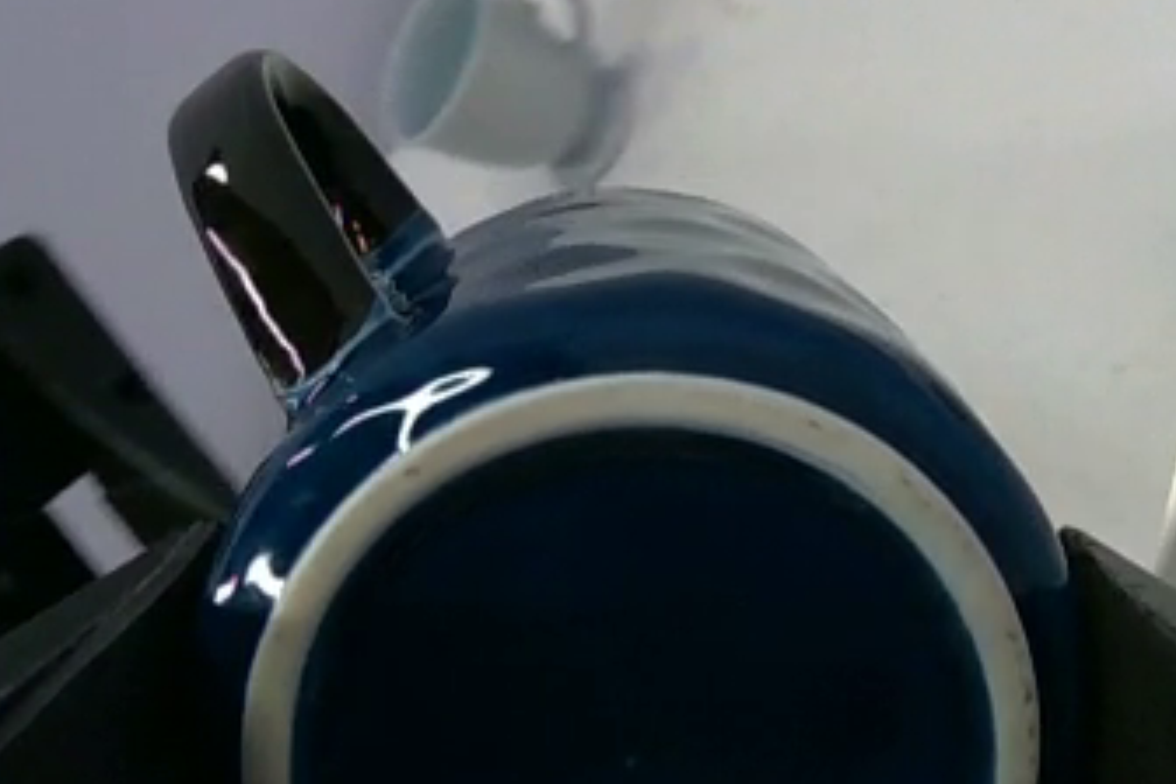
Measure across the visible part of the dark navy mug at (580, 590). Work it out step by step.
Real size ≈ 6.9 cm
Edges: (208, 605), (1061, 572)
Size in the image = sqrt((1061 - 208)^2 + (605 - 572)^2) = 854 px
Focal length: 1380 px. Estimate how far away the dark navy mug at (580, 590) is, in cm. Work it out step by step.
Distance = focal length * real size / size in the image = 1380 * 6.9 / 854 = 11.1 cm
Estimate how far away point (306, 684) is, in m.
0.109
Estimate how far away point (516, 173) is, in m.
0.723
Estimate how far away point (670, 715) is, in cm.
11.1
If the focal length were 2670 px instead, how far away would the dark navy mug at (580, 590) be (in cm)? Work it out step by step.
Distance = focal length * real size / size in the image = 2670 * 6.9 / 854 = 21.6 cm
